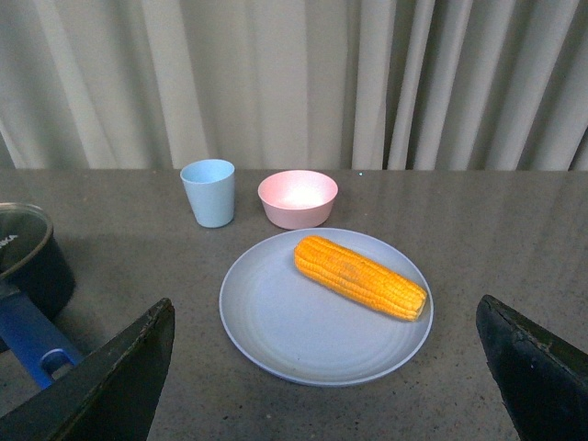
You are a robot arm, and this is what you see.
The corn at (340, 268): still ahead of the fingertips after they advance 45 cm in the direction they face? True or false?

false

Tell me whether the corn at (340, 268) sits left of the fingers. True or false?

false

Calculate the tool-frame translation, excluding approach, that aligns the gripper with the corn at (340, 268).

4.1 cm right / 17.2 cm down

